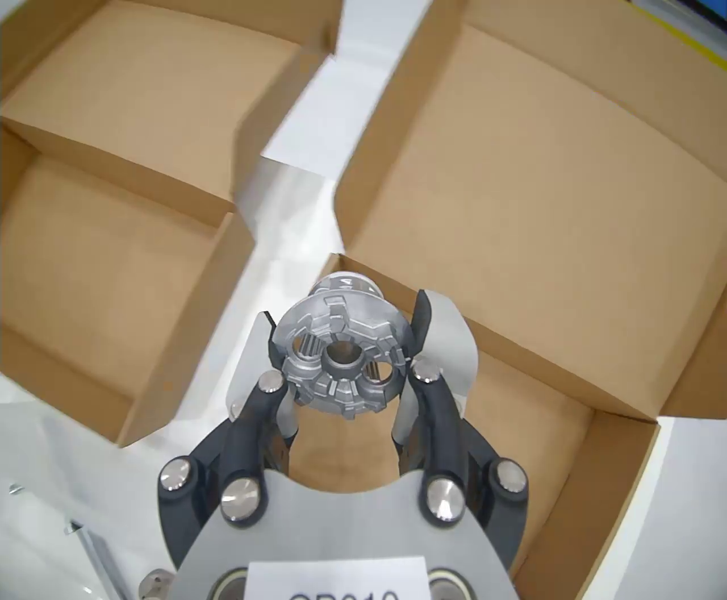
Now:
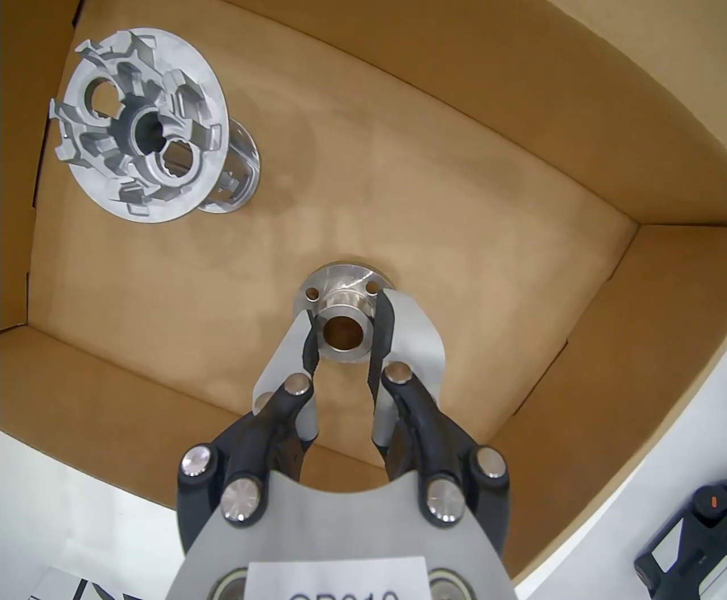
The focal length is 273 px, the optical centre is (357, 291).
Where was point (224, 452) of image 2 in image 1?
on the gripper
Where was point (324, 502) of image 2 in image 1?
on the gripper
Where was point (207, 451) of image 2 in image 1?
on the gripper
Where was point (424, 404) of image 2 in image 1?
on the gripper
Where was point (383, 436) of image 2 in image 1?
on the gripper
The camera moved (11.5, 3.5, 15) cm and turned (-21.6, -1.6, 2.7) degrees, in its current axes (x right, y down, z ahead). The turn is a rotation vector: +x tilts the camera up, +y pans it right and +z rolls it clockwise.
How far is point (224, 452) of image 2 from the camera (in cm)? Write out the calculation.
Same point in image 1: it moves with the camera, so can't triangulate
Depth ~ 7.0 cm
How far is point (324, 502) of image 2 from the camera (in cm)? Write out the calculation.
Same point in image 1: it moves with the camera, so can't triangulate
Depth ~ 5.5 cm
